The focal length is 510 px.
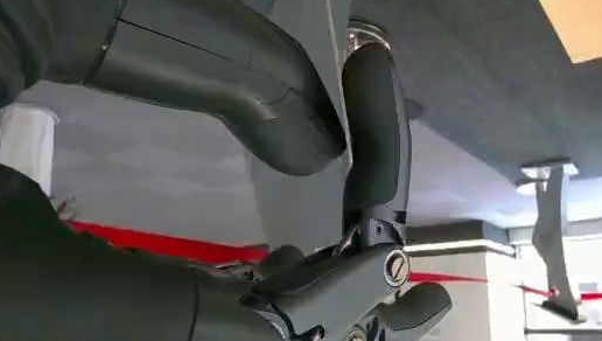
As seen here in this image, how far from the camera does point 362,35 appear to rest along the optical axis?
69.36 inches

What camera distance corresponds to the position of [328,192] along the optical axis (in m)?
1.235

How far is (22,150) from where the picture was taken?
242.2 centimetres

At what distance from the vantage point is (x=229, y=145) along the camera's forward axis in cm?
300.4
